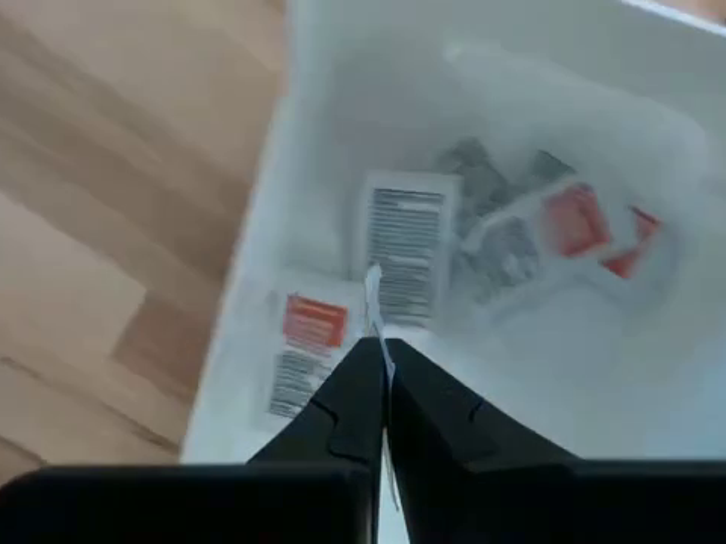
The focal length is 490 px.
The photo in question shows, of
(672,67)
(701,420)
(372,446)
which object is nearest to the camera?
(372,446)

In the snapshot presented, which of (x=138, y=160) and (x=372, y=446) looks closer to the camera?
(x=372, y=446)

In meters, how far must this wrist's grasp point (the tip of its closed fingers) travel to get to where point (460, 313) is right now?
0.07

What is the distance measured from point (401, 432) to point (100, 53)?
15.7 cm

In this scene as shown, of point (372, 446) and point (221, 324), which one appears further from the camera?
point (221, 324)

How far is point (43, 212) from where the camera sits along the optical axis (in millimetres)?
170

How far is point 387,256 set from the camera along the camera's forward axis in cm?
16.7

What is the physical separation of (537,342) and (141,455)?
159 millimetres

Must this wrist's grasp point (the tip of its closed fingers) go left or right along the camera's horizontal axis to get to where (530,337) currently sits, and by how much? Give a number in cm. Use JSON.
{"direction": "right", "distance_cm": 5.2}

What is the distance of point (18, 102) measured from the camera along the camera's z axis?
0.16 metres

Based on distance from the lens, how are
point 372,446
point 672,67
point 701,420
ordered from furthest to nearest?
point 701,420, point 672,67, point 372,446

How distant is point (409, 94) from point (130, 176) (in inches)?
3.93

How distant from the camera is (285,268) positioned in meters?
0.17

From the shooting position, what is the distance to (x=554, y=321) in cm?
17.1

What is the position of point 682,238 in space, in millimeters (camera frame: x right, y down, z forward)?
(107, -11, 168)

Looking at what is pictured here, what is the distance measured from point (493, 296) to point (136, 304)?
0.423 feet

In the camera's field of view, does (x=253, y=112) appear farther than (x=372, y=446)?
Yes

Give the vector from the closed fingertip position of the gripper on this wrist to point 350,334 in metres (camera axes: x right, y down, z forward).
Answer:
(-0.010, 0.003, 0.059)

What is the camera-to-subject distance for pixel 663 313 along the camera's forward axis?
0.17 m

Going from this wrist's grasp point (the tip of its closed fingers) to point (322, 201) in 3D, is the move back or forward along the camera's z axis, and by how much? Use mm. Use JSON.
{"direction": "forward", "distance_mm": 58}

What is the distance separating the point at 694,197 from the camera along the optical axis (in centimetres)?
16.6

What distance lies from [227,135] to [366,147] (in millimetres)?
48

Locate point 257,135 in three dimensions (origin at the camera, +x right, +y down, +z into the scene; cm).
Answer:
(-3.6, -4.7, 16.5)

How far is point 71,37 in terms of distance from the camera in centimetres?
15.7

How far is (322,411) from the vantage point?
0.231ft

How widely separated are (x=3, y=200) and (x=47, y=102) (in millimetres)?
40

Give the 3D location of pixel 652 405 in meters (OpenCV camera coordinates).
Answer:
(0.102, 0.048, 0.177)
